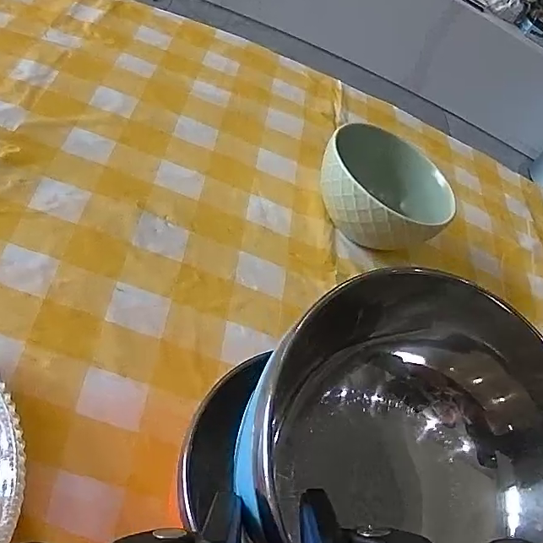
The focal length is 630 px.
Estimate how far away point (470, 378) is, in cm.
19.6
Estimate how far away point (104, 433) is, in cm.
26.8
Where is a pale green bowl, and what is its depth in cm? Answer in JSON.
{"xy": [361, 198], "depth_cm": 36.3}
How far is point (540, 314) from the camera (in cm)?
47.2
